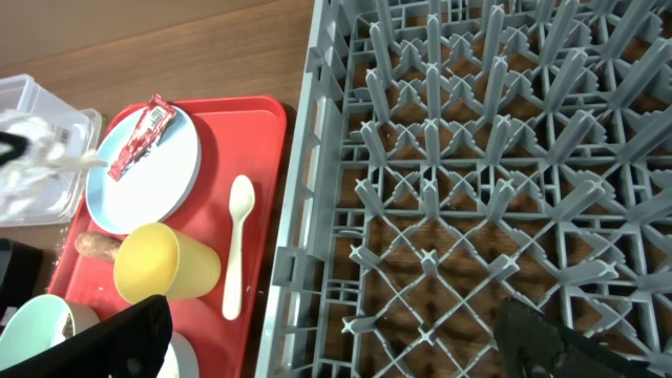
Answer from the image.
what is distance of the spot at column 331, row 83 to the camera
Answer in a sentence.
Relative to the camera, the spot at column 331, row 83 sits at a depth of 36 cm.
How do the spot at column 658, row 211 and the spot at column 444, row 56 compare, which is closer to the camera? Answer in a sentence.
For the spot at column 658, row 211 versus the spot at column 444, row 56, closer to the camera is the spot at column 658, row 211.
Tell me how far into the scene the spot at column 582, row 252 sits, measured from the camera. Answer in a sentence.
Looking through the camera, the spot at column 582, row 252 is about 28 cm away.
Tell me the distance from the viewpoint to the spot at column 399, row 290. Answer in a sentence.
The distance between the lens and the spot at column 399, row 290 is 32 cm.
